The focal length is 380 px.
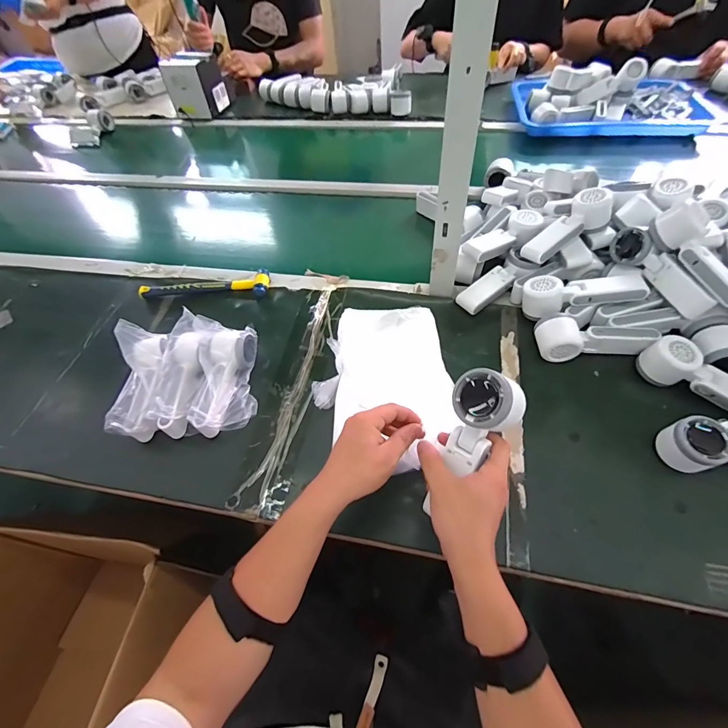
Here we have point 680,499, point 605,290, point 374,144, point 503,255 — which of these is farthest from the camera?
point 374,144

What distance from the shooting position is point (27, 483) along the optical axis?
1253 mm

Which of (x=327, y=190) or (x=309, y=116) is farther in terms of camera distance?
(x=309, y=116)

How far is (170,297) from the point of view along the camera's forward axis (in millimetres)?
719

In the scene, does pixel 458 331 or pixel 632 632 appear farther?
pixel 632 632

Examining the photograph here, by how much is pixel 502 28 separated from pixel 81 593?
87.04 inches

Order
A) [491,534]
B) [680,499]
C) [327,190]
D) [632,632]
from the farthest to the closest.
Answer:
[632,632], [327,190], [680,499], [491,534]

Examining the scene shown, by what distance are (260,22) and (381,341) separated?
151.2 cm

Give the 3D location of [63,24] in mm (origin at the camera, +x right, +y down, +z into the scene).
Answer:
(-1071, -1209, 1347)

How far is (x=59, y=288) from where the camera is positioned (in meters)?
0.77

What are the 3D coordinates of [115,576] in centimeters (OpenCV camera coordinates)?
(-72.1, 61.5, 109.5)

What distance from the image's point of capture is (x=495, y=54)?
1.17m

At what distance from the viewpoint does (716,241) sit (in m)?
0.55

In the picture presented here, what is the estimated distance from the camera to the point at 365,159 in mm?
1950

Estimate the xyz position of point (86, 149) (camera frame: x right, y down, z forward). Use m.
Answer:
(-0.889, -0.688, 1.213)

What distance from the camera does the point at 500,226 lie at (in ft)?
2.24

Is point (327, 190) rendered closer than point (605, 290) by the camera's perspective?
No

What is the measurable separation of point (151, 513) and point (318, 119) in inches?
57.62

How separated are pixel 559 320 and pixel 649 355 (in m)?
0.13

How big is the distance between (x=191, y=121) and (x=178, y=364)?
101.1 centimetres

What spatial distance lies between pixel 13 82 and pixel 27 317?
1363mm

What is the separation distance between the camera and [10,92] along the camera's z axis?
4.452 ft

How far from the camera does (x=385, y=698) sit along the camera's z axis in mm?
489
